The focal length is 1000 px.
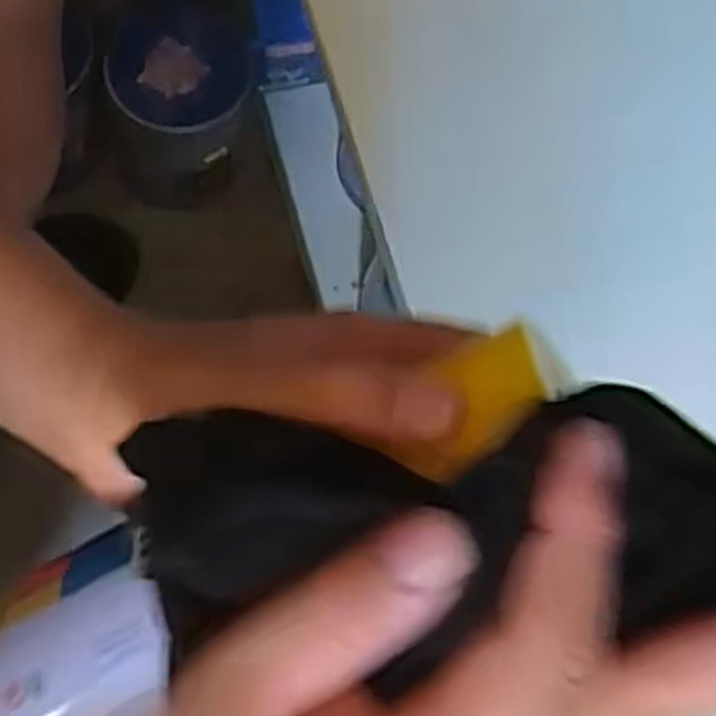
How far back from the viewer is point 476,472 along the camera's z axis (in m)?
0.241

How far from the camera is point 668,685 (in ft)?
0.755

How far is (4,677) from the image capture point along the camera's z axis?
312mm

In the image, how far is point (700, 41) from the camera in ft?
1.857

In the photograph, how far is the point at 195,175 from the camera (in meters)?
0.837

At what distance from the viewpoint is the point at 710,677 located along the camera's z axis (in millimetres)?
229

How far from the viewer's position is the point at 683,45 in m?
0.567

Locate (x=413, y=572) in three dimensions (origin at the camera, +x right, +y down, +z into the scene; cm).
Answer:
(1.1, 4.6, 23.3)

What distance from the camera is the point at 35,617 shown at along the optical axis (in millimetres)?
315

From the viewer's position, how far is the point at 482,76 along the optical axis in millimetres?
570

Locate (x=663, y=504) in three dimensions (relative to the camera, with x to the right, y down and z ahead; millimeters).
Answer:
(66, 31, 243)

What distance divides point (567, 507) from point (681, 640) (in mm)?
35

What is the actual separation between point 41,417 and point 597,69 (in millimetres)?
392

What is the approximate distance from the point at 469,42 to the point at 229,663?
416mm

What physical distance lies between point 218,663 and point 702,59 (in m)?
0.454

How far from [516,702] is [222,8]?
65.7 cm

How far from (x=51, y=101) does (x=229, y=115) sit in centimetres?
34.6

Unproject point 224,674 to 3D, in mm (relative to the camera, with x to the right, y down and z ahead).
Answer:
(-33, 74, 246)
